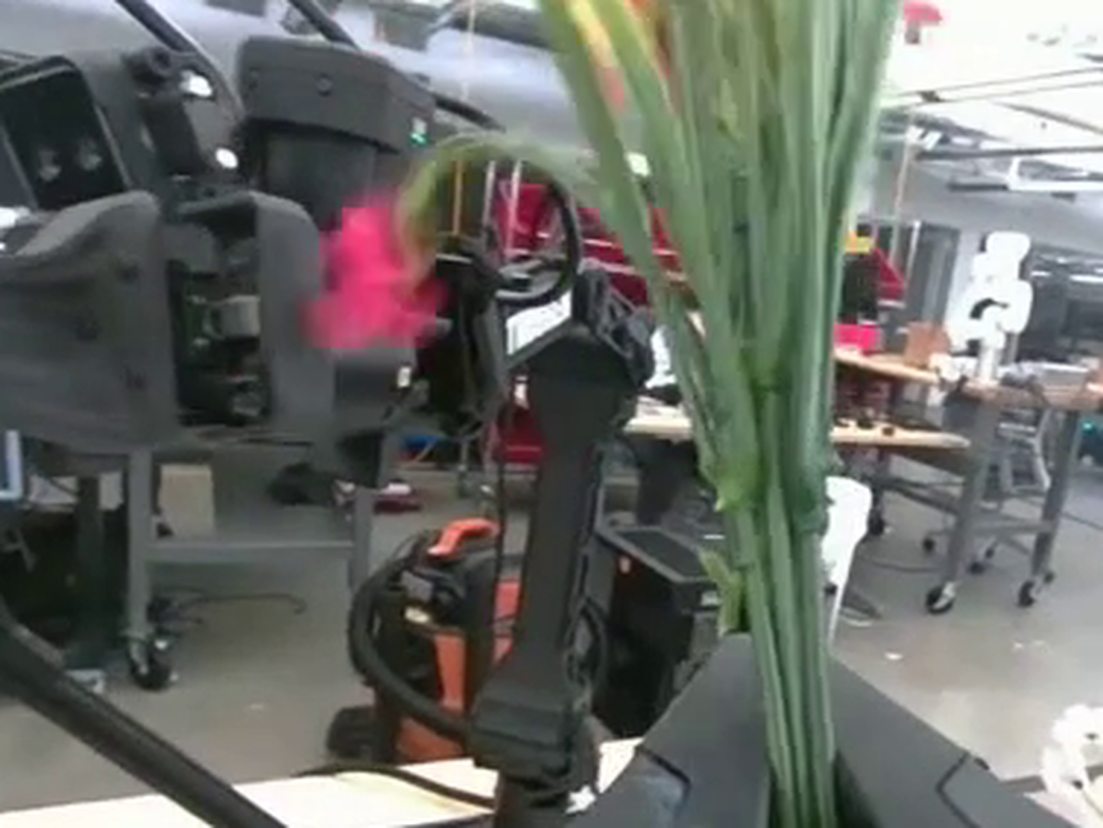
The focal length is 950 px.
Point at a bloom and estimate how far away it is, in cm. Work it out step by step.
Location: (373, 256)
Edges: (375, 203), (375, 346)
Apparent span = 346 − 203 = 143 px
Real span ≈ 5.0 cm
Distance = focal length × real span / apparent span = 950 × 5.0 / 143 = 33.2 cm
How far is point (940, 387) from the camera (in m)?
3.87
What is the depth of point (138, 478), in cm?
241.2
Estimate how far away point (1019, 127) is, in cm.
480.5
